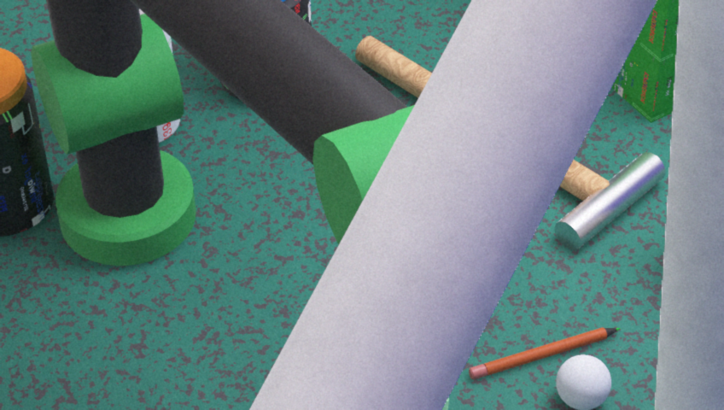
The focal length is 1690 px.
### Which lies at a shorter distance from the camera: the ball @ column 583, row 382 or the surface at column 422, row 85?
The ball @ column 583, row 382

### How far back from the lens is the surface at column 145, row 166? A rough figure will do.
1.3 m

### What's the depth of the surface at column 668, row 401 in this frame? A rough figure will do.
0.9 m

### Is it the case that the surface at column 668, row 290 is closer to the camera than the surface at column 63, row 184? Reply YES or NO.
YES

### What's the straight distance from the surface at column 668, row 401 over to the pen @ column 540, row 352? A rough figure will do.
0.4 m

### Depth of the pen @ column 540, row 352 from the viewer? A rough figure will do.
1.3 m

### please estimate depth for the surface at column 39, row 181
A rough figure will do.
1.3 m

